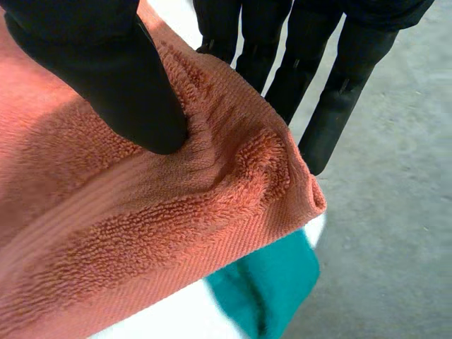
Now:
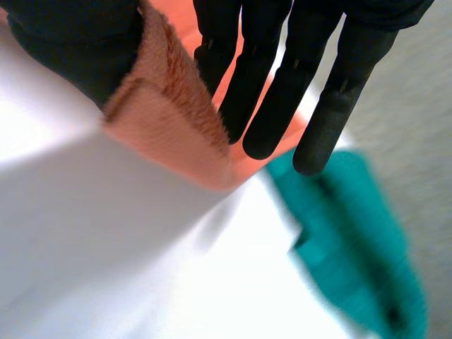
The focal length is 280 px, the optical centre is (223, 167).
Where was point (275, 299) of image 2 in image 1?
[181, 308]
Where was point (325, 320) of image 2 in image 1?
[223, 326]
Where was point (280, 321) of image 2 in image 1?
[182, 323]
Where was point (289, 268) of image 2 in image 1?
[200, 287]
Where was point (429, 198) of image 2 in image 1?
[366, 231]
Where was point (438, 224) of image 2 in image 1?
[374, 254]
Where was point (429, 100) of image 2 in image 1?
[363, 151]
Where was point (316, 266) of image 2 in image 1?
[216, 288]
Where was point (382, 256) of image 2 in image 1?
[259, 285]
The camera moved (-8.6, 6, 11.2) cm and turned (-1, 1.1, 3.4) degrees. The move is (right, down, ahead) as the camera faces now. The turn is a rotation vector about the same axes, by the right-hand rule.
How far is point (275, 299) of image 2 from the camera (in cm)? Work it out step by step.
Same point in image 1: (181, 308)
Lens distortion: small
With the camera's turn undone = (181, 308) rotated by (1, -1.1, -3.4) degrees = (184, 305)
Shift in x = 184 - 275 = -91 px
Pixels from centre = 184 - 223 = -39 px
Depth = (focal length * move right - pixels from centre * move ahead) / shift = (280 * (-8.6) - (-39) * 11.2) / (-91) = (-2408 - (-436.8)) / (-91) = -1971.2 / (-91) = 21.7 cm
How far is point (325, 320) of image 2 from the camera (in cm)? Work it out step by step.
Same point in image 1: (223, 326)
Lens distortion: small
With the camera's turn undone = (223, 326) rotated by (1, -1.1, -3.4) degrees = (227, 319)
Shift in x = 227 - 325 = -98 px
Pixels from centre = 227 - 223 = 4 px
Depth = (focal length * move right - pixels from centre * move ahead) / shift = (280 * (-8.6) - 4 * 11.2) / (-98) = (-2408 - 44.8) / (-98) = -2452.8 / (-98) = 25.0 cm
